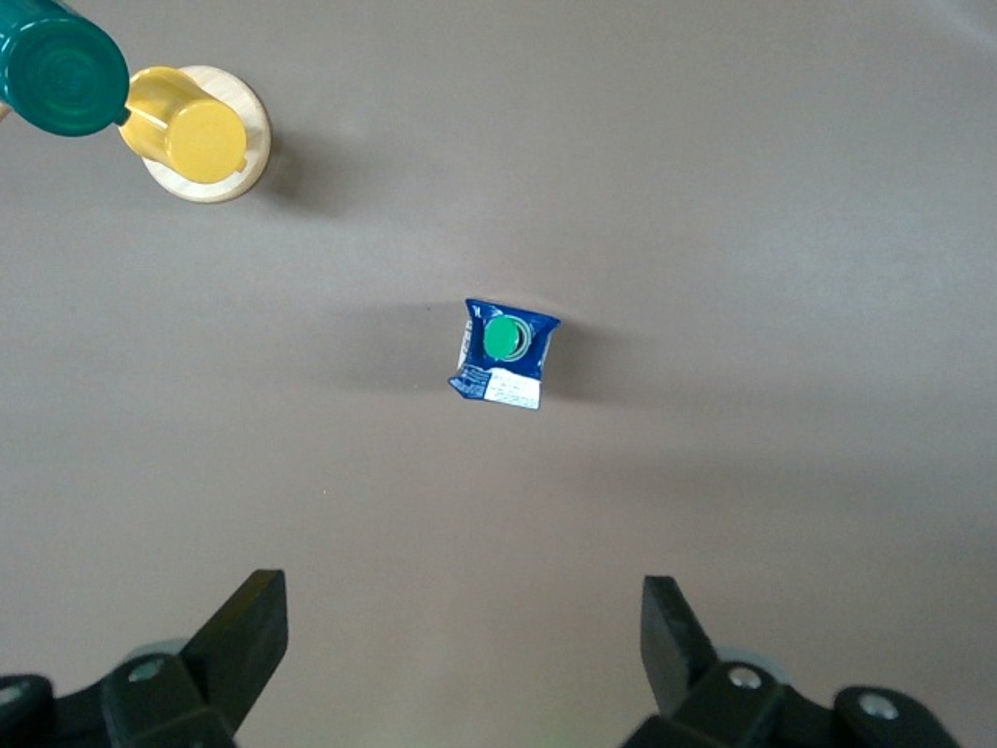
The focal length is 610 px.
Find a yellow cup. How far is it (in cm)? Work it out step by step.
Location: (178, 125)
Opposite edges: (165, 166), (203, 91)
Size in the image = sqrt((203 - 165)**2 + (166 - 91)**2) = 84 px
True size ~ 6.5 cm
Depth = focal length * true size / size in the image = 610 * 6.5 / 84 = 47.2 cm
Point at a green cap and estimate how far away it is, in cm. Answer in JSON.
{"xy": [67, 70], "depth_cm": 33.6}
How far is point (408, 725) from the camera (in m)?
0.688
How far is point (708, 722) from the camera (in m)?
0.092
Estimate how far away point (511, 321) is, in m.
0.428
